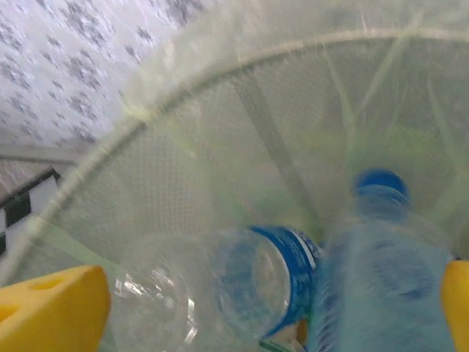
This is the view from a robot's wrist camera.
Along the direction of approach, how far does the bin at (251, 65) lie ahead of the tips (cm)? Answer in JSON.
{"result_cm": 9.9}
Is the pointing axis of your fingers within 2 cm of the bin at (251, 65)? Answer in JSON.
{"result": false}
